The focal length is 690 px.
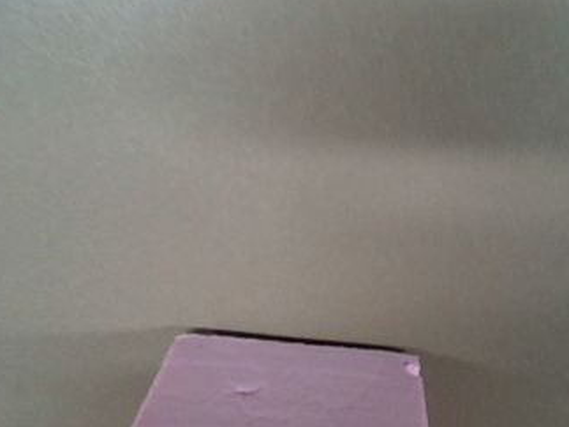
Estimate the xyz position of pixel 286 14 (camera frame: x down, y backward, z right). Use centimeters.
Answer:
(-4.2, -15.0, 0.1)

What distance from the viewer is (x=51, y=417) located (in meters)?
0.185

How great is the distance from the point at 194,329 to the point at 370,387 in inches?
1.87

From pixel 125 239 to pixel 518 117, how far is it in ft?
0.316

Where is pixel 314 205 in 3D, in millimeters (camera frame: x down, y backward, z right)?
(-2, -162, 7)

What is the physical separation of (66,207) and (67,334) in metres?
0.034

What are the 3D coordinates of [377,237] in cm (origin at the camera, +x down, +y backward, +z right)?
(0.6, -16.3, 2.2)

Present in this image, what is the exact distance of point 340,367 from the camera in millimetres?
163

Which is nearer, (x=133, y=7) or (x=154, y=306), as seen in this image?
(x=133, y=7)

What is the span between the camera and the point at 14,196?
0.547 ft

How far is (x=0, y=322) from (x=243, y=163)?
7.7 centimetres

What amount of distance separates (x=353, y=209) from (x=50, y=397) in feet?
0.317

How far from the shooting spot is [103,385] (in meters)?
0.181

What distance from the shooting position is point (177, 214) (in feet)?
0.542

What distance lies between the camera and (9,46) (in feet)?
0.513

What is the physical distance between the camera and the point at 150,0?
15.1 cm

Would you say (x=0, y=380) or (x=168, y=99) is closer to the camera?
(x=168, y=99)

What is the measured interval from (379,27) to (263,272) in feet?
0.206

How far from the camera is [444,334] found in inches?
6.66

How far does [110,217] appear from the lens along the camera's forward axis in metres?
0.167
